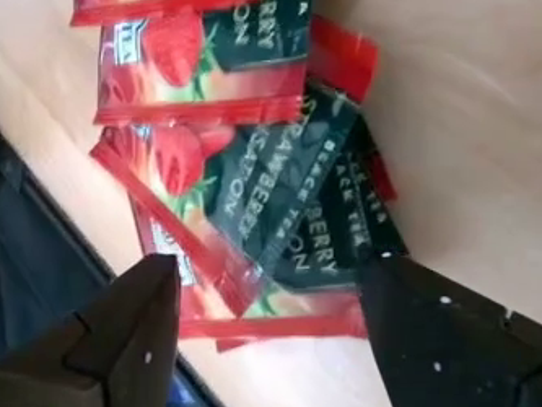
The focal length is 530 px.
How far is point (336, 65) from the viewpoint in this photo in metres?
0.112

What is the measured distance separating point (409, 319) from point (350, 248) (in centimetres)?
3.2

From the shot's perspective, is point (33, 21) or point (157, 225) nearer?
point (157, 225)

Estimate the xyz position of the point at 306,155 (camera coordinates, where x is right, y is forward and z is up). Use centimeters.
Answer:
(0.7, 11.0, 1.0)

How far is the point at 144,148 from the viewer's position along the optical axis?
0.458ft

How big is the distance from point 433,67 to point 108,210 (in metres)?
0.143

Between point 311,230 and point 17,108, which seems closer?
point 311,230

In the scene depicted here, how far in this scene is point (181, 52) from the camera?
4.80 inches

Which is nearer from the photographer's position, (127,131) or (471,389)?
(471,389)

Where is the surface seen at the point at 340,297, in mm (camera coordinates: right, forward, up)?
(16, 126, -21)

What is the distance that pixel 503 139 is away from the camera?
107 mm

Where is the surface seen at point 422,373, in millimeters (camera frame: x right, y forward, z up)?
(23, 85, -26)

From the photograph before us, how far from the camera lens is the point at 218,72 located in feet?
0.378

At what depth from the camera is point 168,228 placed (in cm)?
14.1

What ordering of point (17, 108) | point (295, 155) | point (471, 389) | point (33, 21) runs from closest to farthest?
point (471, 389)
point (295, 155)
point (33, 21)
point (17, 108)

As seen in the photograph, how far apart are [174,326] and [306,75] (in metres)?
0.057

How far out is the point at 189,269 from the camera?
0.141 metres

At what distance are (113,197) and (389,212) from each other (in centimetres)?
11.6

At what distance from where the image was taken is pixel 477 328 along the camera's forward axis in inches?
2.94

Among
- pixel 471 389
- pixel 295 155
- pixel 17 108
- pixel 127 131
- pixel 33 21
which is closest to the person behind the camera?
pixel 471 389

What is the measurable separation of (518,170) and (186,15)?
7.7 centimetres

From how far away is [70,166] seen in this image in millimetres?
214
